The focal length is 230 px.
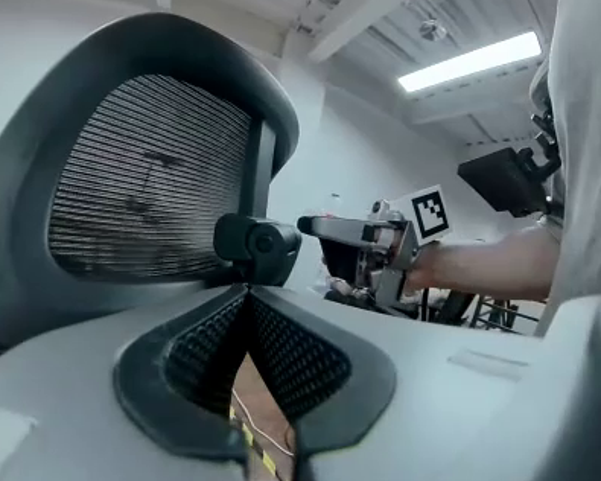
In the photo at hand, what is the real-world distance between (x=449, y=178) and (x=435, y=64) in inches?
110.58

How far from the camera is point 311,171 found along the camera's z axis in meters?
2.13

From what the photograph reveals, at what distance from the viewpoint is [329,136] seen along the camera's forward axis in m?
2.40

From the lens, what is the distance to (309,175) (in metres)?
2.13

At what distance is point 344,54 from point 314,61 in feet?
1.61

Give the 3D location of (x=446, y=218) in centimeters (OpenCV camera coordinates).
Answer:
(18.0, -1.9, 27.3)

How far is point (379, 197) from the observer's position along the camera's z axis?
296.3 centimetres

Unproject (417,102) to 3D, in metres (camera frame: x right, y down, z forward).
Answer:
(1.735, -1.783, 2.766)

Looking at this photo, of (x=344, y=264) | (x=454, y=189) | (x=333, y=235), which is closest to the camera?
(x=333, y=235)

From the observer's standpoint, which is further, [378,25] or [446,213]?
[378,25]

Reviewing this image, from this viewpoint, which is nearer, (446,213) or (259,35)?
(446,213)

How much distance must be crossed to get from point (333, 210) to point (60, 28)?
3236 millimetres

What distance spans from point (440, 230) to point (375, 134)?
2891 mm

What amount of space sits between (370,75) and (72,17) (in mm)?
3419

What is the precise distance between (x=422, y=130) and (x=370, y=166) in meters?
1.28

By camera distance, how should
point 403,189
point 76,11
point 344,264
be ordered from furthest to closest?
point 403,189, point 76,11, point 344,264

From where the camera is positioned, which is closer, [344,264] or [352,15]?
[344,264]

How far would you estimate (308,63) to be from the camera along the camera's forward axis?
1857 millimetres

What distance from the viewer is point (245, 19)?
4.979ft

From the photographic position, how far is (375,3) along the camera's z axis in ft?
3.43

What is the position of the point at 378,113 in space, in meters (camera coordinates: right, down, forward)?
(1.069, -1.557, 2.662)

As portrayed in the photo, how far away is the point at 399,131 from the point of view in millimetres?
2929

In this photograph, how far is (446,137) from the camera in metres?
3.52
